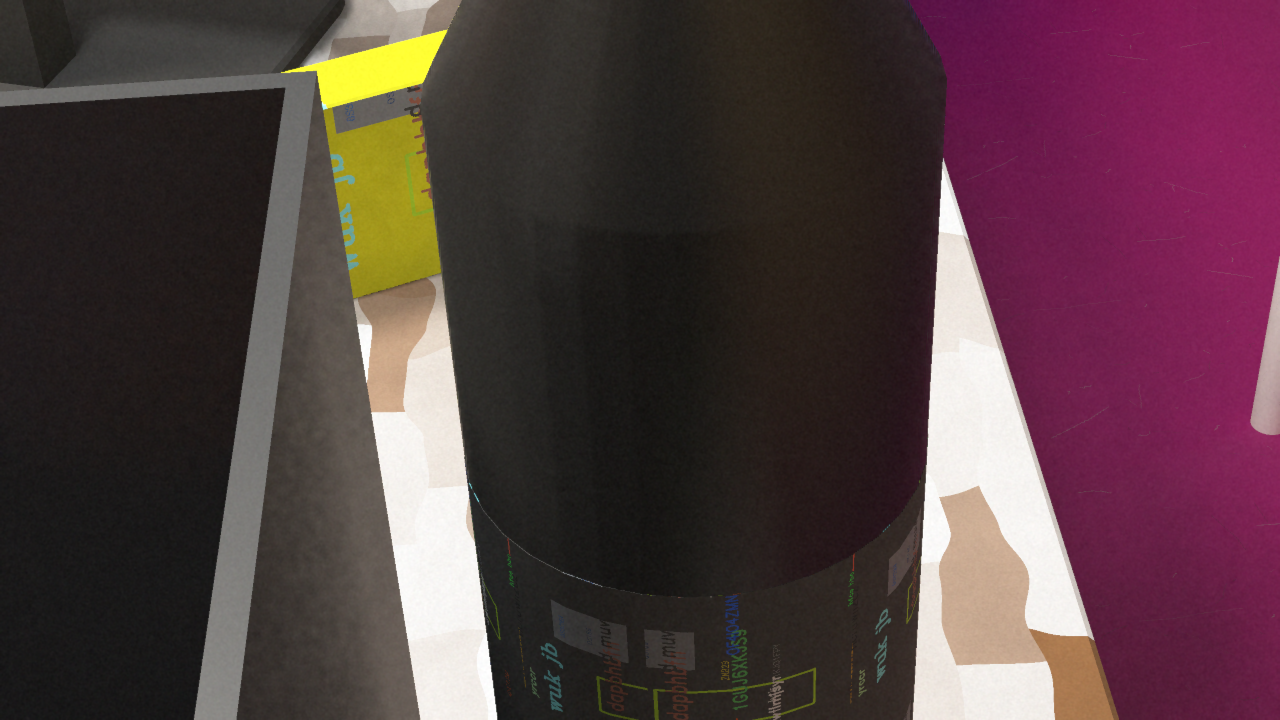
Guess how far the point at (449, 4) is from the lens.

85.6 cm, roughly.

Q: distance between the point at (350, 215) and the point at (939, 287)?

Estimated: 19.4 cm.

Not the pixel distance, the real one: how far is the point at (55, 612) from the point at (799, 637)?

Estimated: 17.4 cm.

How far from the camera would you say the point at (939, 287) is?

Approximately 69.2 cm.

